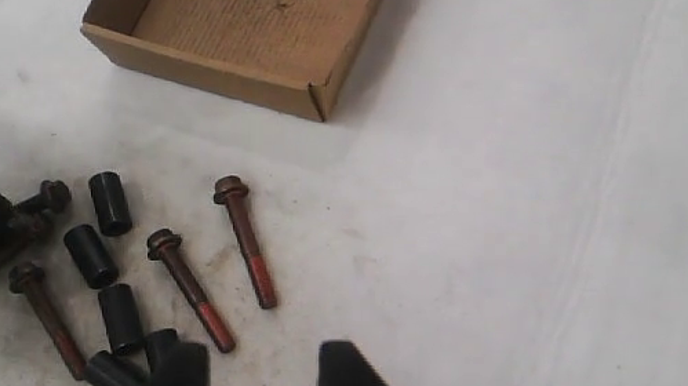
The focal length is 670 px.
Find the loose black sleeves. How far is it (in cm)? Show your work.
Pixel: (109, 200)
Opposite edges: (102, 173), (118, 234)
Apparent size = sqrt((118 - 102)**2 + (234 - 173)**2) = 63 px
Actual size ~ 3.6 cm
Distance = focal length * actual size / apparent size = 670 * 3.6 / 63 = 38.3 cm
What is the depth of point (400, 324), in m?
0.33
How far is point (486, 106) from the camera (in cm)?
36.0
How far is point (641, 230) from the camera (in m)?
0.32
